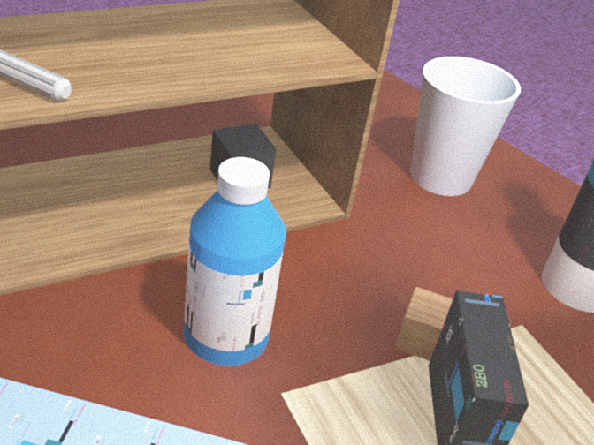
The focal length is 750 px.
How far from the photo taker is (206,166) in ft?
2.219

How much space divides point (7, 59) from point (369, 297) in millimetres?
309

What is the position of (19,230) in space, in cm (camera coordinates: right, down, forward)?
(-21.6, 0.7, 57.4)

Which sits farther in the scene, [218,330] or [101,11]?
[101,11]

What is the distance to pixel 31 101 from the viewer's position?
1.538 ft

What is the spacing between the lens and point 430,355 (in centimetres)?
52.9

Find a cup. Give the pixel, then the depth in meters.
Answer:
[459,122], 0.642 meters

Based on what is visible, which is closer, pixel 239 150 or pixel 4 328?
pixel 4 328

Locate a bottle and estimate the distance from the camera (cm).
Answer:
(233,267), 44.9 cm

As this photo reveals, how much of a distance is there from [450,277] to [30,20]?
38.4 centimetres

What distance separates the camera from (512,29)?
8.911 feet

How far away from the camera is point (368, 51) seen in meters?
0.569

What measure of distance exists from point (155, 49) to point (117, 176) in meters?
0.142

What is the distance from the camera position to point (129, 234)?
588 millimetres

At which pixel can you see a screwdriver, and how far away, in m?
[5, 64], 0.475 m

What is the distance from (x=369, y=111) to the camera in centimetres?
58.5

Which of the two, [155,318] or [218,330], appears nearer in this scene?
[218,330]

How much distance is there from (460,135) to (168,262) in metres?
0.273

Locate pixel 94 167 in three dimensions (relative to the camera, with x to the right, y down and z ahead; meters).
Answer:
(-0.179, -0.049, 0.652)

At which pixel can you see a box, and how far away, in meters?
[476, 374], 0.428 meters

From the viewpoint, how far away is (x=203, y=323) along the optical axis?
485 millimetres
